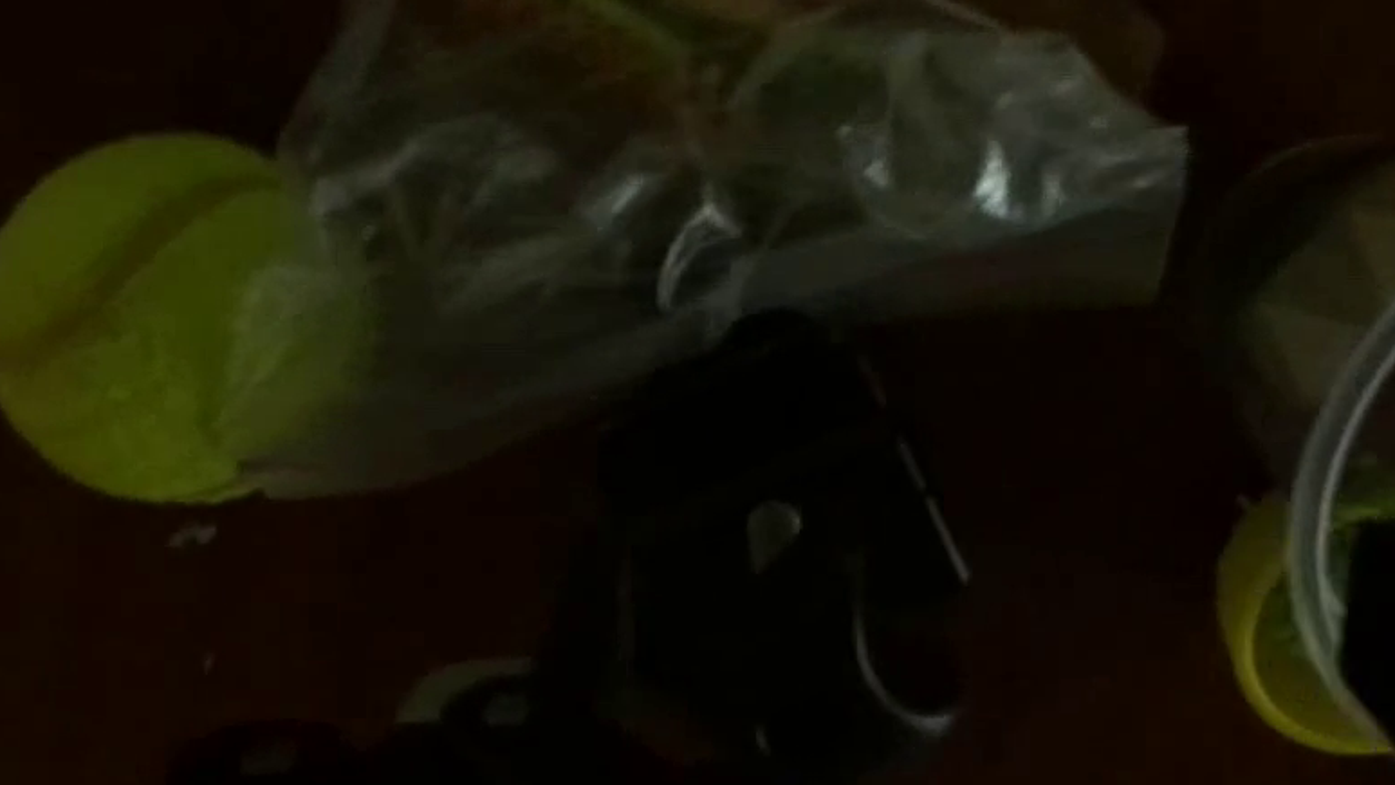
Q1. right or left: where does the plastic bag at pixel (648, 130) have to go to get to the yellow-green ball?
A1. Left.

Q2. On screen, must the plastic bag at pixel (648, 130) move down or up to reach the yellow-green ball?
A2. Down.

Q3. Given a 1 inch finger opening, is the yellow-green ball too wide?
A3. Yes.

